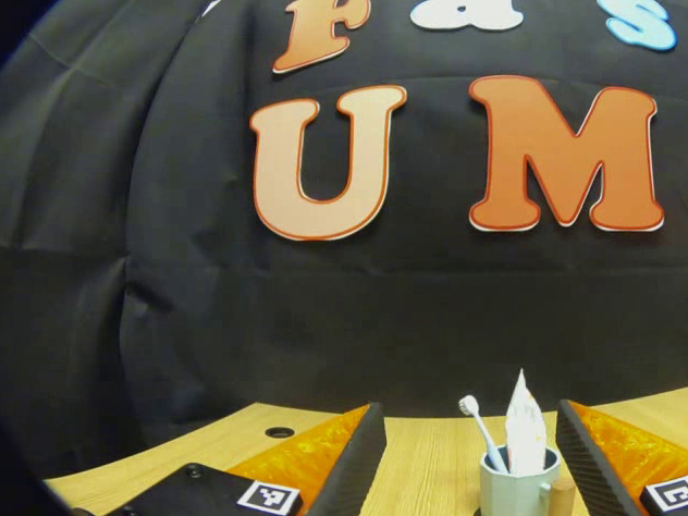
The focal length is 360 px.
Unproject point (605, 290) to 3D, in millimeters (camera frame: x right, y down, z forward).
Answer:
(443, 66, 472)

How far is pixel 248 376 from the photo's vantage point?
0.67 m

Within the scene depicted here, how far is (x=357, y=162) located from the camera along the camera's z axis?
584 millimetres

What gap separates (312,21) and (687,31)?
0.93 m

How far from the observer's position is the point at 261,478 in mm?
87

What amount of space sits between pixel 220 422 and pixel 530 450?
60.1 centimetres

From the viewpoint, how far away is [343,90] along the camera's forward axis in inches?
23.53

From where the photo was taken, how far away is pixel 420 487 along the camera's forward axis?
1.291 feet

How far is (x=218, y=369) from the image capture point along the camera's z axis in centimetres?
67.7

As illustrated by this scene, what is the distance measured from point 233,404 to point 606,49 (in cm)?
117.3

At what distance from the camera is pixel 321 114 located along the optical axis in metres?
0.61

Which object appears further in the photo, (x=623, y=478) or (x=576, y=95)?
(x=576, y=95)

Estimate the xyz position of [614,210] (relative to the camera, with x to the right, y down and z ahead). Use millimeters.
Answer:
(454, -99, 460)

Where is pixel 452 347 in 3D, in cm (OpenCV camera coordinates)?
(17.6, 17.4, 55.1)

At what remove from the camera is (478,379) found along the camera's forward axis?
1.775ft

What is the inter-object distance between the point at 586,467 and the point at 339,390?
0.58m

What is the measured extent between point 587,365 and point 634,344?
4.24 inches

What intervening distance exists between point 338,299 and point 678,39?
3.387 ft

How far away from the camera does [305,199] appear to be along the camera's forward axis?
24.06 inches

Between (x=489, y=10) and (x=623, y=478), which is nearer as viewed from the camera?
(x=623, y=478)

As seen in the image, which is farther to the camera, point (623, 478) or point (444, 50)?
point (444, 50)
